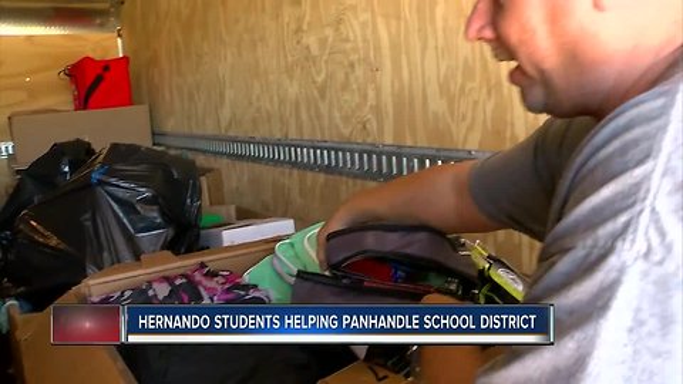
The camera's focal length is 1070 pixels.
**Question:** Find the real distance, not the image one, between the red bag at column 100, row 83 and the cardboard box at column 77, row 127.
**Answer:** 0.35 metres.

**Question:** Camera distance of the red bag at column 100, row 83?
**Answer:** 4.69 metres.

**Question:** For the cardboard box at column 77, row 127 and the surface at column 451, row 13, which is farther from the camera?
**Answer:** The cardboard box at column 77, row 127.

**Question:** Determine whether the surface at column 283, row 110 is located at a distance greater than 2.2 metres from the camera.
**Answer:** Yes.

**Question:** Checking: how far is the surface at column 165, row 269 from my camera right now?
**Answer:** 2.45 metres.

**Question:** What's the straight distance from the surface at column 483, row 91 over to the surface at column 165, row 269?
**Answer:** 0.82 metres.

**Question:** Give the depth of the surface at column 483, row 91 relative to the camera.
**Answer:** 2.34 metres.

